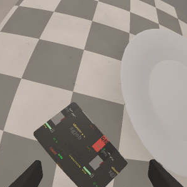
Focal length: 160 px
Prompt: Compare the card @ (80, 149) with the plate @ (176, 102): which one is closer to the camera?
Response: The card.

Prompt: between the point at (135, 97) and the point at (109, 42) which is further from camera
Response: The point at (109, 42).

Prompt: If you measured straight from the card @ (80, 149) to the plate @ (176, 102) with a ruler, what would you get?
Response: 13.8cm.

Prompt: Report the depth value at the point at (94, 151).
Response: 14.7cm.

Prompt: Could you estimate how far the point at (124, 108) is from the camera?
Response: 17.4cm.

